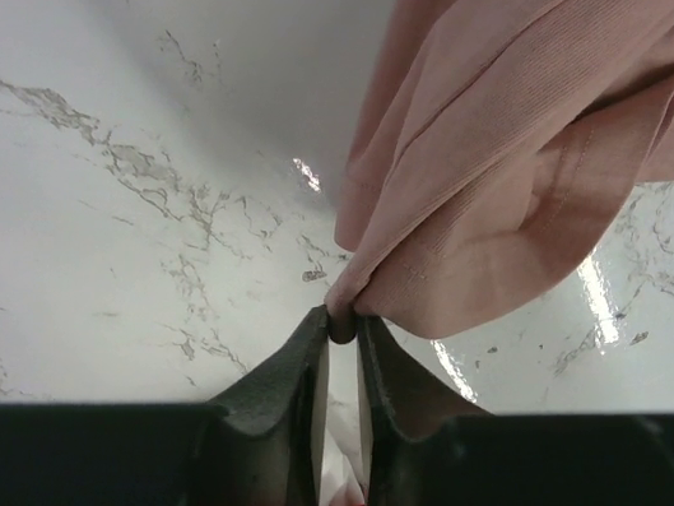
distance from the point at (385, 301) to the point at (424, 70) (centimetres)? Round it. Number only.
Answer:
7
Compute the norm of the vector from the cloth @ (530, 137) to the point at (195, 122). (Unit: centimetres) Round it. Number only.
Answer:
12
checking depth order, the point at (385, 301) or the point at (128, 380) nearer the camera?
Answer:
point at (385, 301)
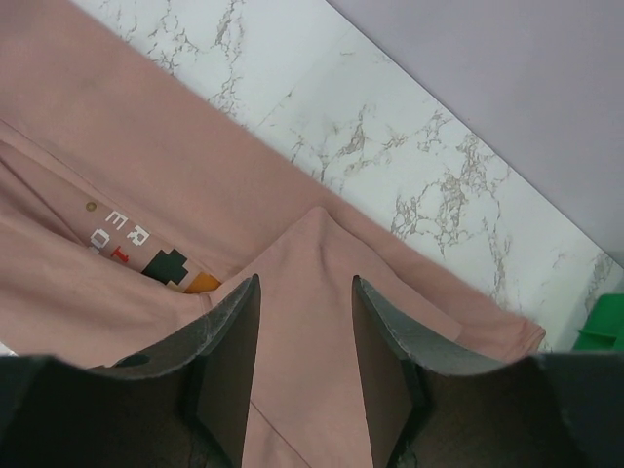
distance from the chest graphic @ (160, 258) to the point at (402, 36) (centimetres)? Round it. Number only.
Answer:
27
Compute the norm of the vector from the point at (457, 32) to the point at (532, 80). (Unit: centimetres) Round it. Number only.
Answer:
6
